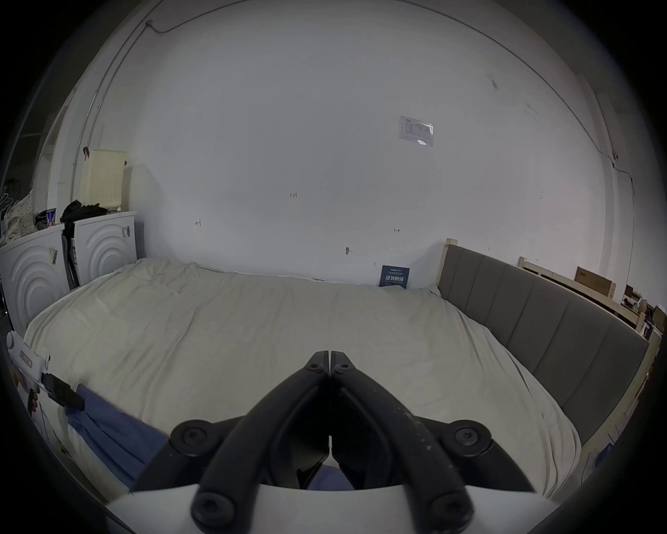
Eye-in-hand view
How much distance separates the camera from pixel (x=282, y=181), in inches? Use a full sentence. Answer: The distance between the lens and pixel (x=282, y=181) is 40.7 in.
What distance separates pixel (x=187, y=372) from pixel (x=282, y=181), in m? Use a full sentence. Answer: Pixel (x=282, y=181) lies at a distance from pixel (x=187, y=372) of about 1.012 m.
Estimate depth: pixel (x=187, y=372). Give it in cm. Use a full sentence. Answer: The z-distance from the camera to pixel (x=187, y=372) is 34.0 cm.
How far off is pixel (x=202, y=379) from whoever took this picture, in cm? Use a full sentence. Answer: Pixel (x=202, y=379) lies at roughly 33.7 cm from the camera.
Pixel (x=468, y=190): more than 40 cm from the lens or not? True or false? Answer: true
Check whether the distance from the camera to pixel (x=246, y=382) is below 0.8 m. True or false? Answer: true
